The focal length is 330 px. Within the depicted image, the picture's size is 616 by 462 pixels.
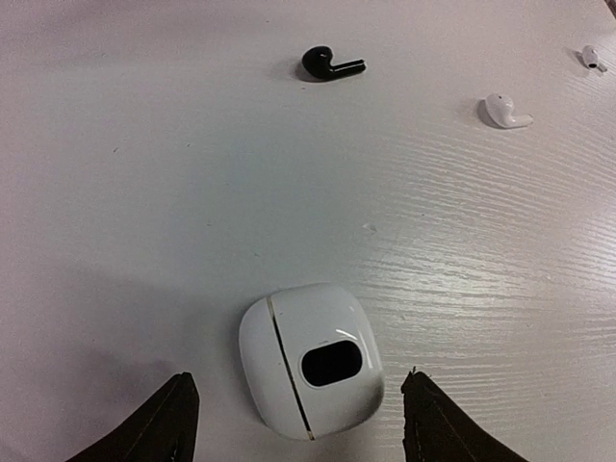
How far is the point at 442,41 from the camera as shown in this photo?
16.0 cm

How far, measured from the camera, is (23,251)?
0.416 feet

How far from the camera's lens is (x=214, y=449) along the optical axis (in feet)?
0.350

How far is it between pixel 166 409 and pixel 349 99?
0.144 meters

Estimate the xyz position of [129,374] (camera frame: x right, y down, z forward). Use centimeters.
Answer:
(-7.0, 6.2, 11.4)

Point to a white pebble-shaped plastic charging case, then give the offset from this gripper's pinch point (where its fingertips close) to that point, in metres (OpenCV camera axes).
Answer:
(309, 372), offset (0.004, -0.008, 0.001)

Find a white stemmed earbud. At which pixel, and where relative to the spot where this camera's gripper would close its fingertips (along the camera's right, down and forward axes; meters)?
(505,111), offset (0.106, -0.111, 0.044)

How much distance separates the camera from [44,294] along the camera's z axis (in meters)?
0.122

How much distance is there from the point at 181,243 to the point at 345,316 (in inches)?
2.82

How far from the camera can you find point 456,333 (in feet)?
0.389

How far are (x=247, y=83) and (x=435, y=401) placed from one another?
0.499 ft

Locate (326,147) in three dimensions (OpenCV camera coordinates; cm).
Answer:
(1.2, -3.4, 14.0)

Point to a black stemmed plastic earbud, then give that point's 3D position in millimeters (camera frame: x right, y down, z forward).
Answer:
(319,64), at (10, -77, 144)

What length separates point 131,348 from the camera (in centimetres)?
11.7

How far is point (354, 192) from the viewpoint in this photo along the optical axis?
0.440 feet

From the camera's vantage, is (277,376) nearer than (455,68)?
Yes

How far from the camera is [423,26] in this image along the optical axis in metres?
0.163

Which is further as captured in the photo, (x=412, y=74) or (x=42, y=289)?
(x=412, y=74)

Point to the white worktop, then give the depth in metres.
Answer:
[144,192], 0.135 metres

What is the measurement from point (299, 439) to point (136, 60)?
201 millimetres

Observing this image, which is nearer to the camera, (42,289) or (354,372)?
(354,372)
